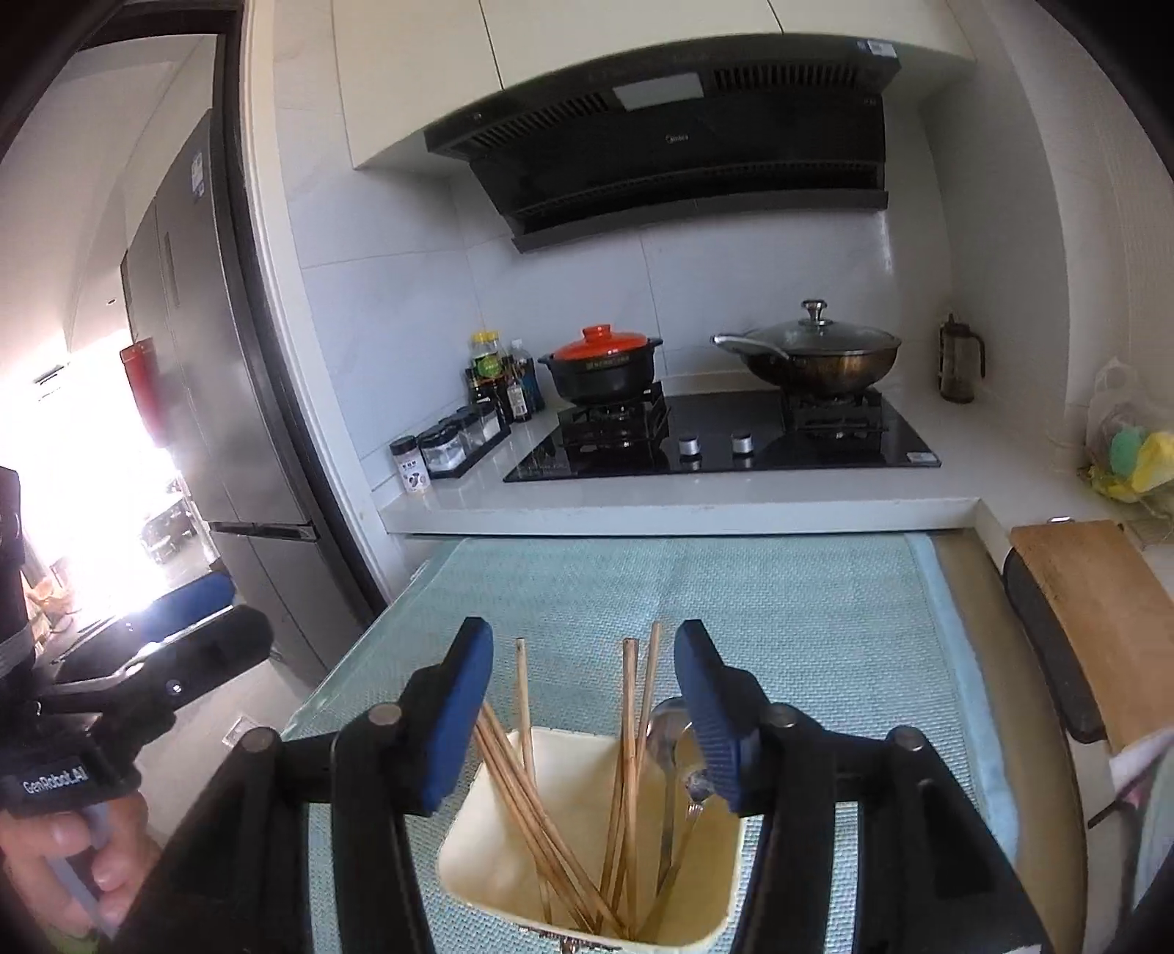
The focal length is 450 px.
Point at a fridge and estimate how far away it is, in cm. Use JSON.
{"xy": [234, 452], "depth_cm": 86.3}
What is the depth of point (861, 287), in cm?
81.2
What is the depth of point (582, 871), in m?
0.225
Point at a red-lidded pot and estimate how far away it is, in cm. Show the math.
Pixel: (609, 365)
Edges: (550, 369), (652, 359)
Span in pixels = √((652 - 550)² + (369 - 359)²) = 102 px
Real span ≈ 19.8 cm
Distance from the camera = focal length · real span / span in pixels = 450 · 19.8 / 102 = 87.4 cm
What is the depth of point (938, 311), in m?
0.748
